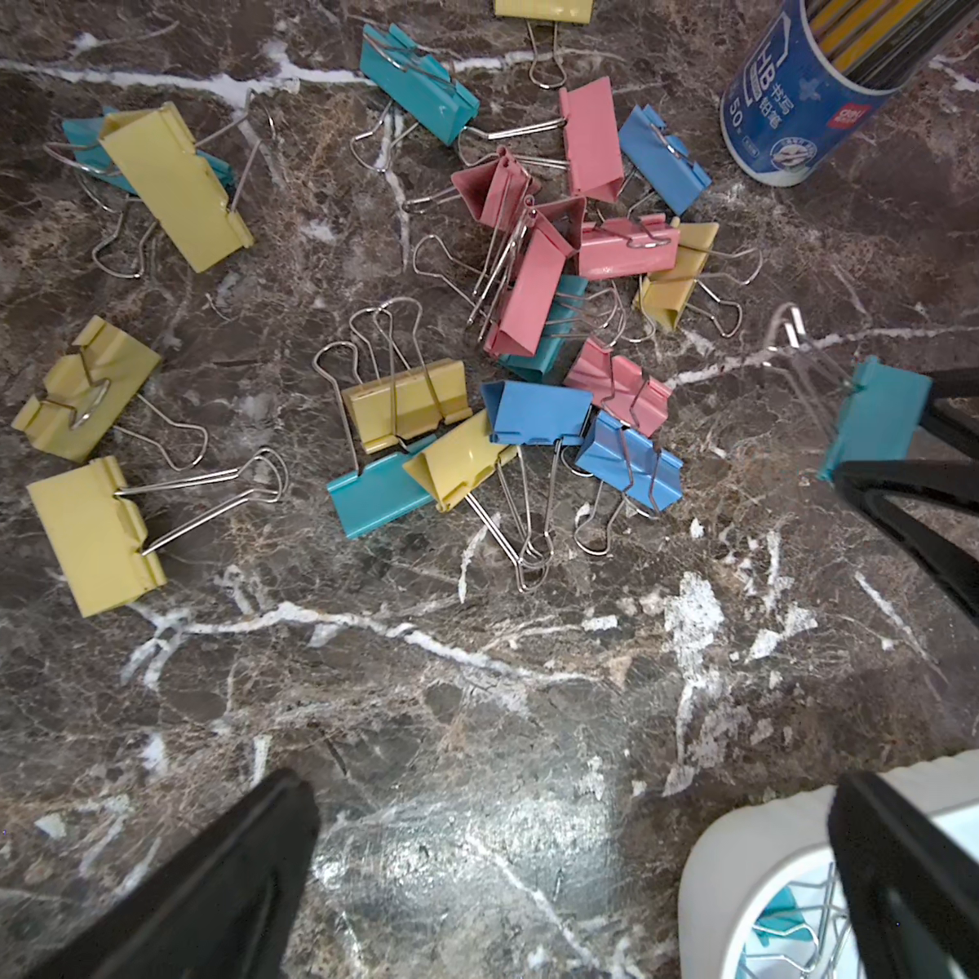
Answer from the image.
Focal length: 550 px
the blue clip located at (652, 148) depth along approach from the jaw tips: 0.266 meters.
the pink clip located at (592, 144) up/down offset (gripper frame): Up 0.108 meters.
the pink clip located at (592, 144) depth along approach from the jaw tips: 0.254 meters.
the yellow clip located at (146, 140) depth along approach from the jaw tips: 0.163 meters.
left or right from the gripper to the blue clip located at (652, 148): Right.
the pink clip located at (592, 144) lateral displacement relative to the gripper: Right 0.010 meters.
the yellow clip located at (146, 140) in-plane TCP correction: Left 0.151 meters, up 0.103 meters.
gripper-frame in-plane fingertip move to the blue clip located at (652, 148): Right 0.042 meters, up 0.107 meters.
